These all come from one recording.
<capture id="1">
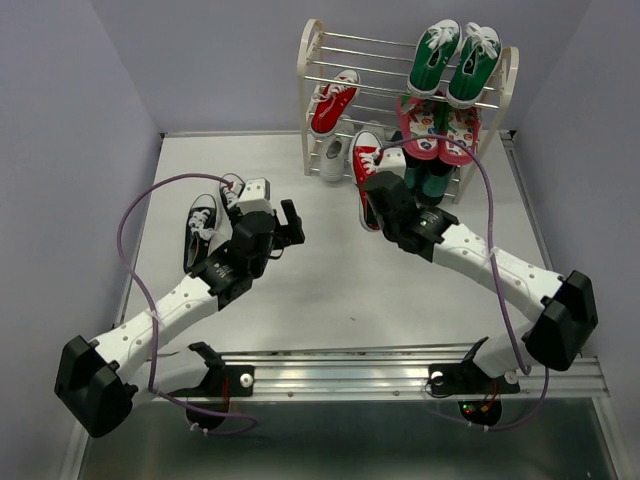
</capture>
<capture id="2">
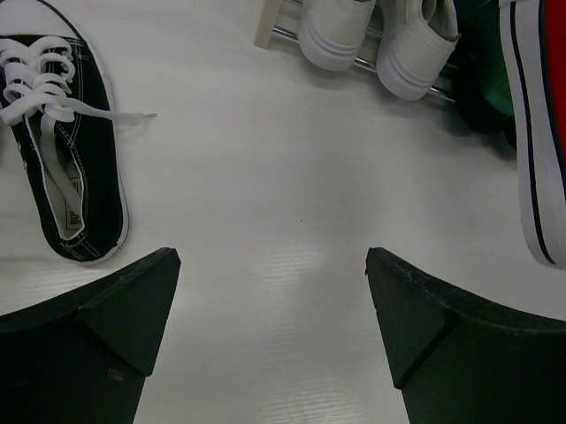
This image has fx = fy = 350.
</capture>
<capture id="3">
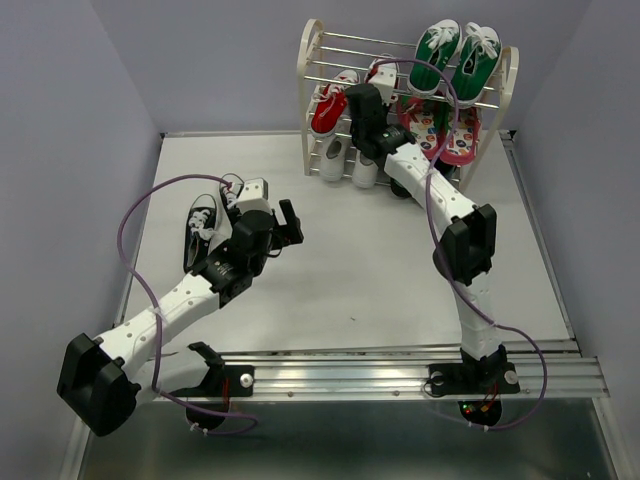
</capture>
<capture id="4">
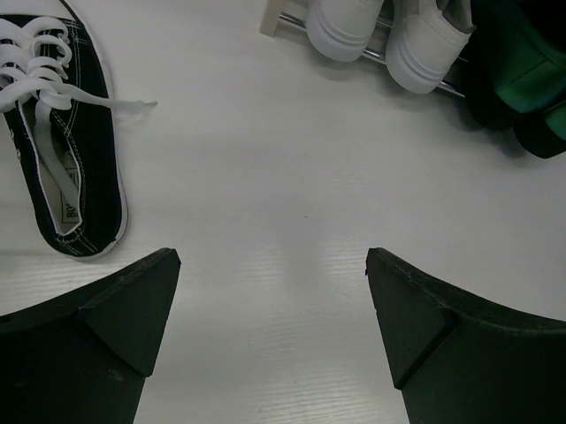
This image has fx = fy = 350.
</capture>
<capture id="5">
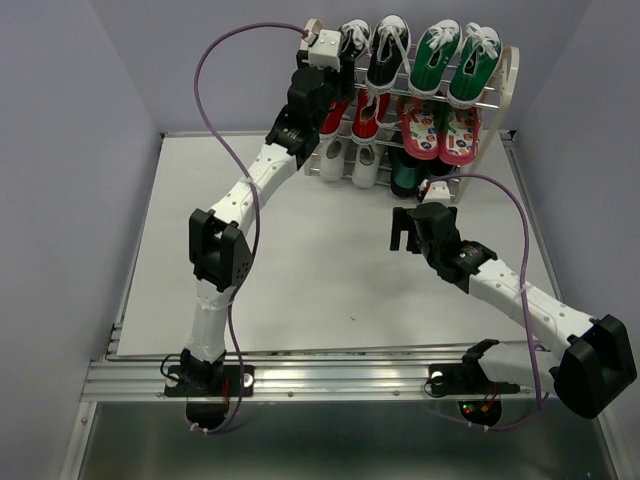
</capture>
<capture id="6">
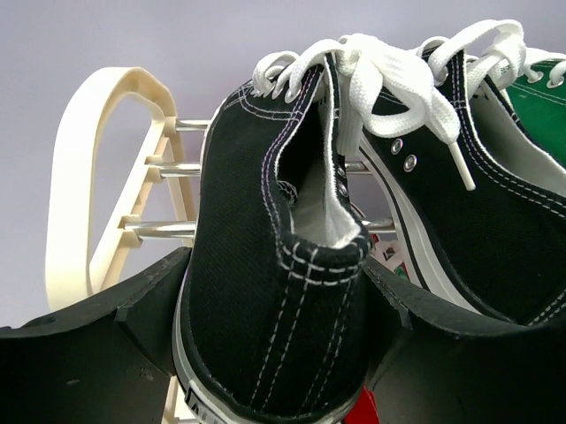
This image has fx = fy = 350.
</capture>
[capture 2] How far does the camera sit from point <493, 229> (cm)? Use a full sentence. The camera sees point <493, 229> at a depth of 43.8 centimetres.
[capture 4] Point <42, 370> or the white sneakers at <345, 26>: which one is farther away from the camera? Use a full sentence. Comparing how far point <42, 370> and the white sneakers at <345, 26> are from the camera, the farther is the white sneakers at <345, 26>.
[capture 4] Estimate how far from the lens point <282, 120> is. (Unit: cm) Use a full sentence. The distance between the camera and point <282, 120> comes out to 37.6 centimetres.
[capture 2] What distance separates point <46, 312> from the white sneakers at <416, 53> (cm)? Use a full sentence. The distance from point <46, 312> to the white sneakers at <416, 53> is 39.6 centimetres.
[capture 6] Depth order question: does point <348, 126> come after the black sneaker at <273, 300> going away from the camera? Yes.
